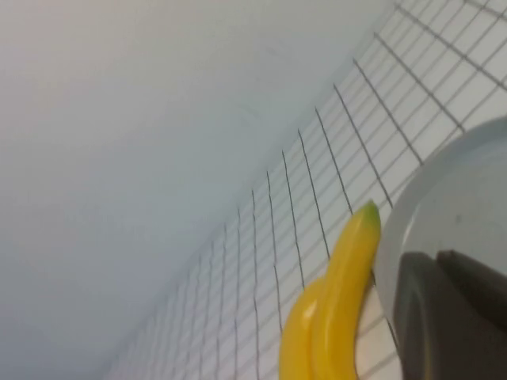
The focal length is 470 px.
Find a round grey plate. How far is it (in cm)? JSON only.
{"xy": [451, 207], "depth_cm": 38.4}
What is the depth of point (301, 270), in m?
0.551
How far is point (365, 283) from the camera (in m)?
0.418
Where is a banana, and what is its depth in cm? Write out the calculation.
Position in the image: (335, 318)
Endpoints: (321, 287), (363, 294)
Size in pixels = √((363 − 321)² + (294 − 287)²) = 43 px
Actual size ≈ 3.5 cm
Depth = focal length × actual size / size in pixels = 470 × 3.5 / 43 = 38.3 cm
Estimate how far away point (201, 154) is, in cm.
79.3
